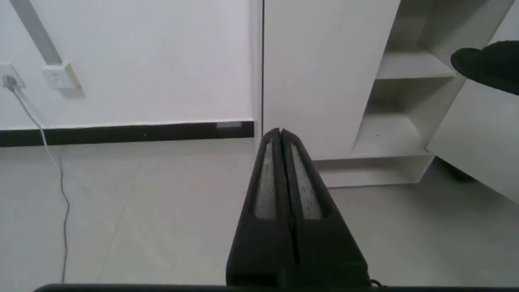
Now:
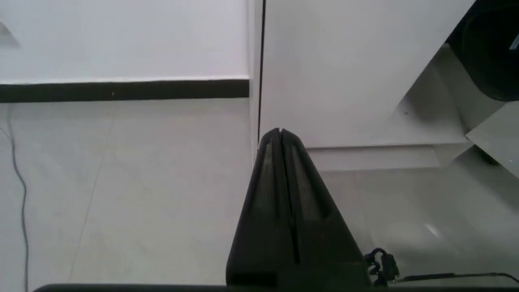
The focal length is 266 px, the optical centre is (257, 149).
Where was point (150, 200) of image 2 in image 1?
[172, 214]
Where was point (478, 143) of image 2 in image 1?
[437, 154]
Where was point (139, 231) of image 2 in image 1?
[162, 238]
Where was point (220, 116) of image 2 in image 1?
[231, 151]
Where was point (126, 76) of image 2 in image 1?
[158, 120]
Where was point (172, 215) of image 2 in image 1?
[191, 225]
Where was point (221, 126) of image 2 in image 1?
[232, 158]
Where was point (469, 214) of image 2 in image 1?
[449, 219]
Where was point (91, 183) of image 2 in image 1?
[123, 202]
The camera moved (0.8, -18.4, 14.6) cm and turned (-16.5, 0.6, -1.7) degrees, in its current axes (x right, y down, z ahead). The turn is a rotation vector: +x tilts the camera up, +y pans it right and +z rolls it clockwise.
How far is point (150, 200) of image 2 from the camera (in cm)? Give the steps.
Same point in image 1: (172, 214)
Lens distortion: small
Without the rotation = (172, 214) rotated by (16.5, -0.6, 1.7) degrees = (170, 134)
Disparity in y = 134 − 200 = -66 px
Pixels from centre = 134 − 149 = -15 px
Depth = (focal length × move down − pixels from centre × move ahead) ÷ disparity = (266 × (-18.4) − (-15) × 14.6) ÷ (-66) = (-4894.4 − (-219)) ÷ (-66) = -4675.4 ÷ (-66) = 70.8 cm
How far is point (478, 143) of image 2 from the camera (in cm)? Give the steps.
Same point in image 1: (437, 154)
Lens distortion: small
Without the rotation = (437, 154) rotated by (16.5, -0.6, 1.7) degrees = (440, 81)
Disparity in y = 81 − 143 = -62 px
Pixels from centre = 81 − 149 = -68 px
Depth = (focal length × move down − pixels from centre × move ahead) ÷ disparity = (266 × (-18.4) − (-68) × 14.6) ÷ (-62) = (-4894.4 − (-992.8)) ÷ (-62) = -3901.6 ÷ (-62) = 62.9 cm
